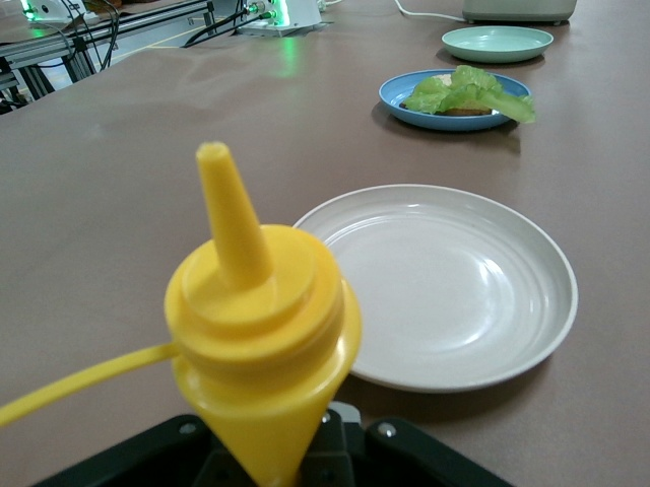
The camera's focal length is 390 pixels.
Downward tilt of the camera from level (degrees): 39
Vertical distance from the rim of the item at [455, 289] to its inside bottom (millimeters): 24
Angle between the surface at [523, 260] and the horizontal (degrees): 22
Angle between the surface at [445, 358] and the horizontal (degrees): 17
